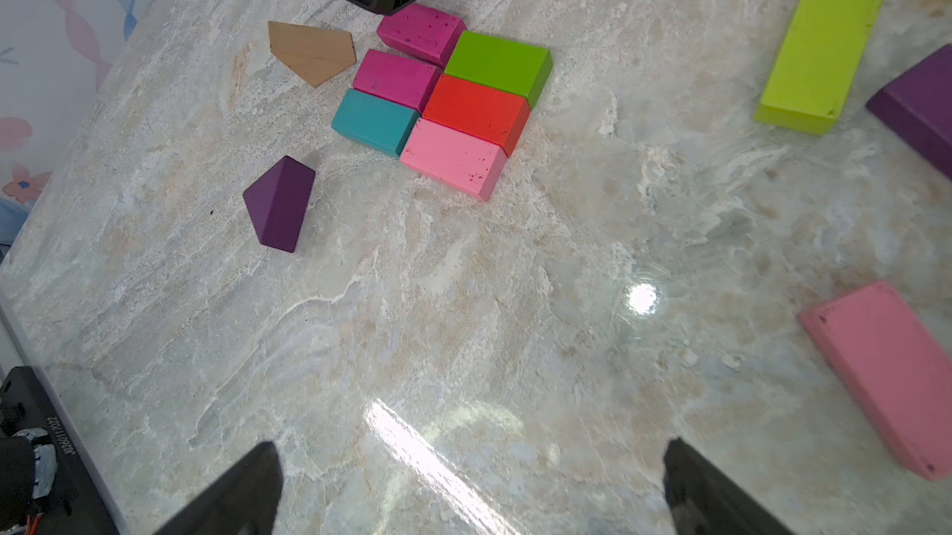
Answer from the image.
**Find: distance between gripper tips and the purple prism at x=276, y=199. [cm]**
22.3 centimeters

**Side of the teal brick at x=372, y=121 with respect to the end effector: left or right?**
Left

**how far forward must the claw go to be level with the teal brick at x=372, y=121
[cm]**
20.0 centimeters

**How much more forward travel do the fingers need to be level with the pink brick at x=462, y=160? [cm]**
16.0 centimeters

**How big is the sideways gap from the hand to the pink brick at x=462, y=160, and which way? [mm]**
11 millimeters to the left

